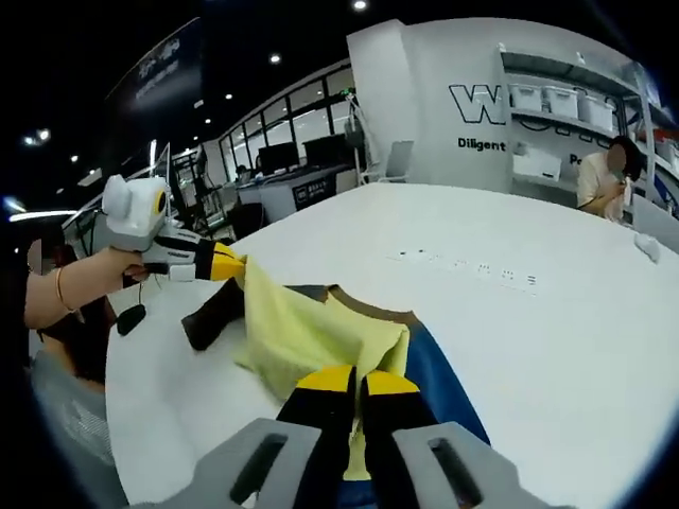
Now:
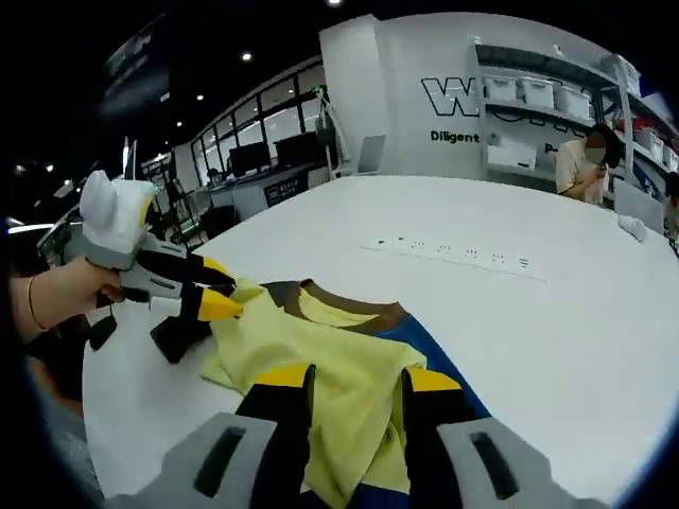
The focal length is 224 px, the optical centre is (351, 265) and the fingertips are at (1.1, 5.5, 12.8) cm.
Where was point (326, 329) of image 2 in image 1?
[347, 331]
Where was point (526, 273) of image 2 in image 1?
[534, 290]
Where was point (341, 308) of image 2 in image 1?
[361, 312]
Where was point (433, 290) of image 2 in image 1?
[445, 301]
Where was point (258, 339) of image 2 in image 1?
[285, 337]
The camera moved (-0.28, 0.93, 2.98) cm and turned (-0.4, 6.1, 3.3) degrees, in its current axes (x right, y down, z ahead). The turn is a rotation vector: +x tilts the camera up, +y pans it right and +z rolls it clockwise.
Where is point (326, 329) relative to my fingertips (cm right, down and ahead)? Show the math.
In image 1: (347, 331)
Lens distortion: small
Without the rotation = (347, 331) rotated by (0.4, -6.1, -3.3) degrees = (327, 331)
Disparity in y = 331 - 329 = 2 px, too small to triangulate
Depth: about 17.8 cm
Right of the camera: about -2.1 cm
Down from the camera: about 5.2 cm
From the fingertips = (right, down, depth) - fingertips = (-2.1, 5.2, 17.8) - (1.1, 5.5, 12.8) = (-3.2, -0.3, 5.0) cm
Between the fingers? no
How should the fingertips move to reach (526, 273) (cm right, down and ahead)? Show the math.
In image 1: (534, 290)
Lens distortion: too large to triangulate
Depth: about 23.5 cm
Right of the camera: about 23.5 cm
Down from the camera: about 1.0 cm
From the fingertips = (right, down, depth) - fingertips = (23.5, 1.0, 23.5) - (1.1, 5.5, 12.8) = (22.4, -4.5, 10.7) cm
Between the fingers? no
